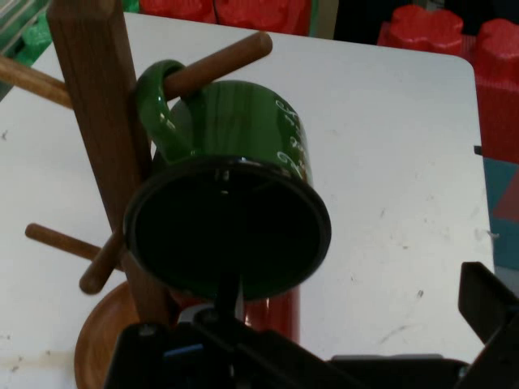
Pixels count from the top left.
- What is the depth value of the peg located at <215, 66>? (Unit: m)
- 0.187 m.
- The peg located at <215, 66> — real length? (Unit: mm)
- 46 mm.
